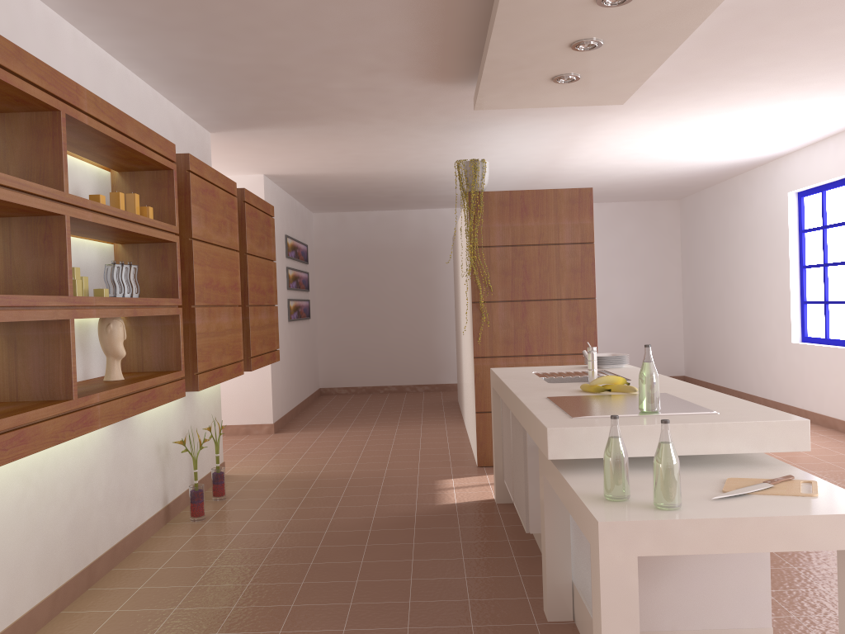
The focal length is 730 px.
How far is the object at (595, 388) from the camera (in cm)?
313.2
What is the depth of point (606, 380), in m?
3.103
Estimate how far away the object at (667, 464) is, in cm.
191.9
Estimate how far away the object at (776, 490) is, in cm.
208.0
